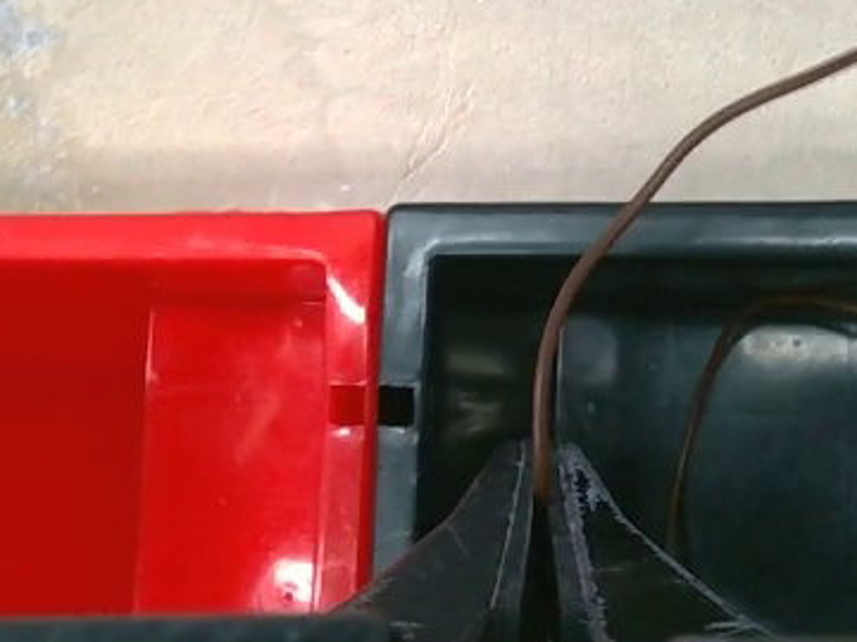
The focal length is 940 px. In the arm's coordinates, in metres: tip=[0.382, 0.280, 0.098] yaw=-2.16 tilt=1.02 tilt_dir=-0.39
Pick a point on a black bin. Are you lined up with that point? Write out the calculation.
Black bin: at (770, 229)
Going straight down, the gripper lands at: (644, 459)
Error right in the image ≈ 0.036 m
Error up in the image ≈ 0.036 m
Image right, in the arm's axes = (cos(yaw), sin(yaw)) = (cos(-2.16), sin(-2.16)) = (-0.556, -0.831)
Image up, in the arm's axes = (-sin(yaw), cos(yaw)) = (0.831, -0.556)
Move = error right * image right + error up * image up = 0.036 * (-0.556, -0.831) + 0.036 * (0.831, -0.556) = (0.010, -0.050) m
New position = tip + move = (0.382, 0.280) + (0.010, -0.050) = (0.392, 0.230) m
Length of the move = sqrt(0.010^2 + (-0.050)^2) = 0.051 m
Lined up (within 0.02 m)? 0.051 >= 0.02, so no
